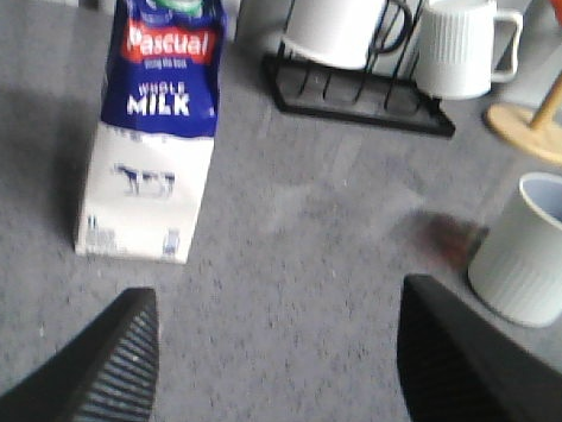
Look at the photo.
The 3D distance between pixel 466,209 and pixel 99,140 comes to 38.0 centimetres.
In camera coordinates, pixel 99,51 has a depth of 63.4 centimetres.
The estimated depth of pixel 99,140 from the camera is 33.6 centimetres.
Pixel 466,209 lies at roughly 57.9 centimetres from the camera.
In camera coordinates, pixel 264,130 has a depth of 59.9 centimetres.
